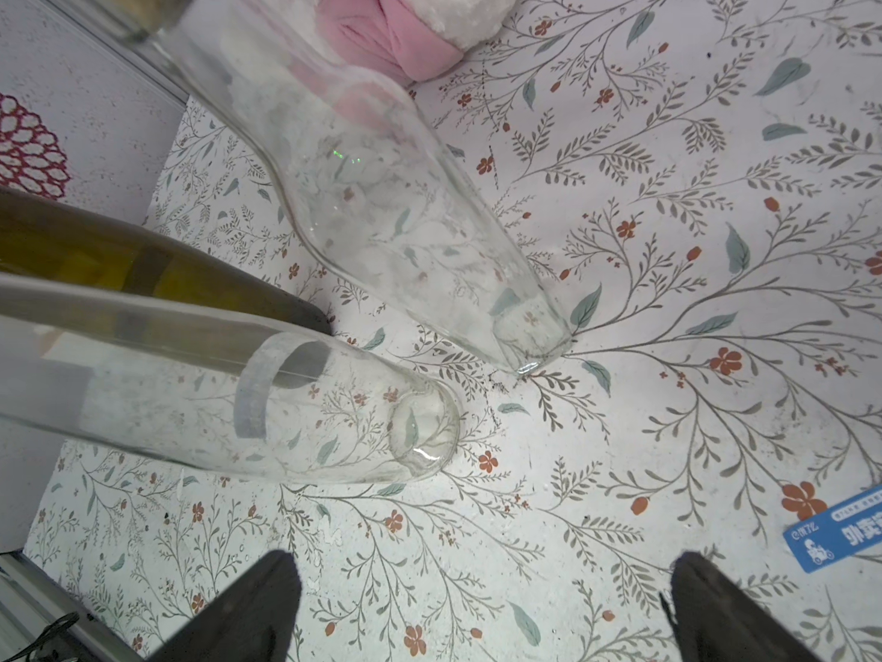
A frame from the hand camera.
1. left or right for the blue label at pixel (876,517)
right
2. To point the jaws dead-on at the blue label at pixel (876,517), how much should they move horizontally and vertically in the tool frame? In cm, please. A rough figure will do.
right: 19, down: 7
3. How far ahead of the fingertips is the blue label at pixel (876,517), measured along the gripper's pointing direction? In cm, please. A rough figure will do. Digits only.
8
